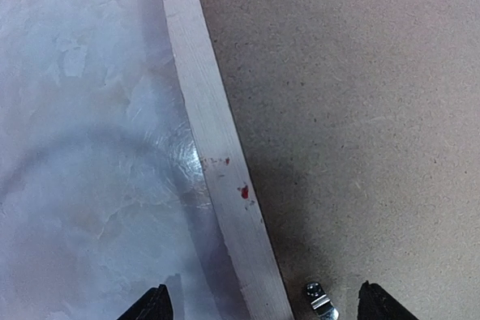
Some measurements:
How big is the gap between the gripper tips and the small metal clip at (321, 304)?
0.029m
